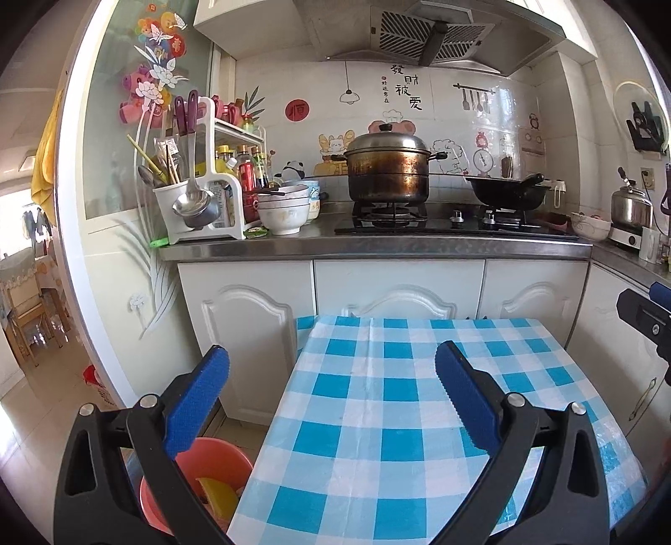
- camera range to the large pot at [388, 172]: 64.5 centimeters
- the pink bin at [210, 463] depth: 35.2 centimeters
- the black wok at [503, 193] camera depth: 63.4 centimeters
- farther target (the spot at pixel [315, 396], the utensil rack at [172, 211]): The utensil rack at [172, 211]
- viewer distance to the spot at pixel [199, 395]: 8.1 centimeters
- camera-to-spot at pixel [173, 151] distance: 46.3 centimeters
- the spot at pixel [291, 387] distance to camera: 39.1 centimeters
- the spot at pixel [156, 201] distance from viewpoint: 62.0 centimeters
